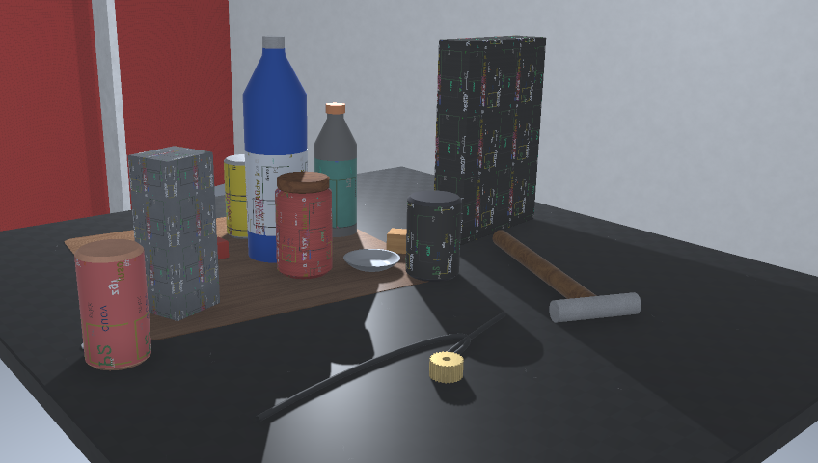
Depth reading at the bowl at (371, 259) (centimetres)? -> 116 cm
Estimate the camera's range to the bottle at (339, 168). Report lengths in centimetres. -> 124 cm
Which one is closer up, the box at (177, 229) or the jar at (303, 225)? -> the box
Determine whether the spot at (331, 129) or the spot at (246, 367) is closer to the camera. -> the spot at (246, 367)
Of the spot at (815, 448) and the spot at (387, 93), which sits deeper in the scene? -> the spot at (387, 93)
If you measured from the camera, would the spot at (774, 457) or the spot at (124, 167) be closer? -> the spot at (774, 457)
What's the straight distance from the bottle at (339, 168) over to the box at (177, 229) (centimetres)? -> 37 cm
